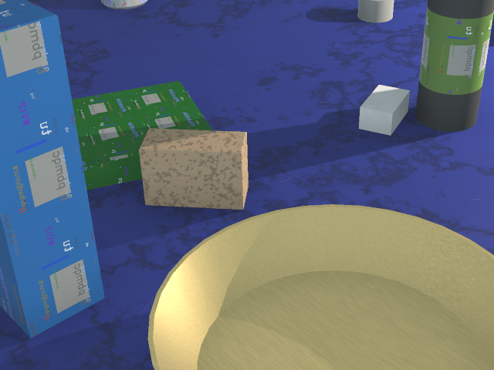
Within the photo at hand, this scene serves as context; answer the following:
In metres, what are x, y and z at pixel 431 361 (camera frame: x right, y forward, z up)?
(0.118, 0.494, -0.113)

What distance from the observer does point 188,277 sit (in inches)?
20.50

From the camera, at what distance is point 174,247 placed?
23.88 inches

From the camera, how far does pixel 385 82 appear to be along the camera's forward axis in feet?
2.77

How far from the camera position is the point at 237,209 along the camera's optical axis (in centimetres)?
64.7

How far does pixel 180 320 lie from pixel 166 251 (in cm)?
11.0

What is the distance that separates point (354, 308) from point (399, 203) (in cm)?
14.4

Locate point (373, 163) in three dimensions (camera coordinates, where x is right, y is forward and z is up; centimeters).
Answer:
(11.5, 70.4, 1.9)

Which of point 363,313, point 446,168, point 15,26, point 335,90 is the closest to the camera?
point 15,26

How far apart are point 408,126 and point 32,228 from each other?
1.349 feet

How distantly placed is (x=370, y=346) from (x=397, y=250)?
84 millimetres

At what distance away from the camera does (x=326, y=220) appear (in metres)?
0.57

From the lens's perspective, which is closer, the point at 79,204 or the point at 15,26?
the point at 15,26

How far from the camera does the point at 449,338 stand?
511 millimetres

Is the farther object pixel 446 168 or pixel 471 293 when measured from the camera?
pixel 446 168

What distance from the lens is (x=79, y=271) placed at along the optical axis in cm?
53.1

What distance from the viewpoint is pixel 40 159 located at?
472 mm
